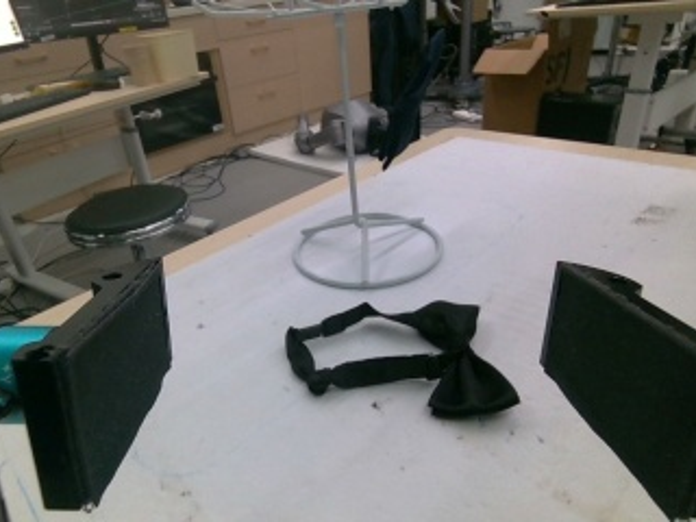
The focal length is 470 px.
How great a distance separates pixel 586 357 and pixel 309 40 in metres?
3.152

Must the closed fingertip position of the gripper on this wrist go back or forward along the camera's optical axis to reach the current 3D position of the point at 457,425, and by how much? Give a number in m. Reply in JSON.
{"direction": "forward", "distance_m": 0.152}

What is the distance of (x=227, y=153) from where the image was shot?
2863 millimetres

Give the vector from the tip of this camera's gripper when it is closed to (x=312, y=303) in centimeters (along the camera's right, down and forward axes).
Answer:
(-2.9, 2.6, 26.1)

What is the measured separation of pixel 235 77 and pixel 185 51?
113.7cm

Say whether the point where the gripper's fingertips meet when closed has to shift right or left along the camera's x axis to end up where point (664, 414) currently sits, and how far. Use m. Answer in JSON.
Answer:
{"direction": "right", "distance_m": 0.044}

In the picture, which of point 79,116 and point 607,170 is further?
point 79,116

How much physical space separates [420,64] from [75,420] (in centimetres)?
37.0

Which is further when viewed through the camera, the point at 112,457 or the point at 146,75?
the point at 146,75

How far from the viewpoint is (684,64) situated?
224.3cm

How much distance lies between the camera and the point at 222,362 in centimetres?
32.2

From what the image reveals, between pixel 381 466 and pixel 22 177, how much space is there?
1.754 metres

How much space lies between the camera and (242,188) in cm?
239.1

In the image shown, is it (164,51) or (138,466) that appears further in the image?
(164,51)

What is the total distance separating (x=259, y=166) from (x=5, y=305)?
1.471 meters

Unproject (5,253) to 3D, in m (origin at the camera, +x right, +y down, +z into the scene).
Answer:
(-1.435, -0.032, 1.854)

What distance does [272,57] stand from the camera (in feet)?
9.087

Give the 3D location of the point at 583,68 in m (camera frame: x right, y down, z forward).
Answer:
(1.074, -0.883, 2.249)

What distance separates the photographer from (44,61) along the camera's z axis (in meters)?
2.004

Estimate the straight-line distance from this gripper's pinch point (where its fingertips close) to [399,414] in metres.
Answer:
0.182

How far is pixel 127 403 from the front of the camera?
0.073 meters

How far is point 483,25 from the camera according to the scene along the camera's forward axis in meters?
3.513

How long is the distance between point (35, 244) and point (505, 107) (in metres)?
2.218

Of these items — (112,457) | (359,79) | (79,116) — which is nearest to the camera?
(112,457)

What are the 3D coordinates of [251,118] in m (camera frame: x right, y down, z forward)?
(-0.591, -0.864, 2.823)

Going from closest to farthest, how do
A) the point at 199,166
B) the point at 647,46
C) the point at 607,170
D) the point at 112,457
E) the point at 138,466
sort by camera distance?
the point at 112,457 → the point at 138,466 → the point at 607,170 → the point at 647,46 → the point at 199,166

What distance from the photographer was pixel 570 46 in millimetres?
2142
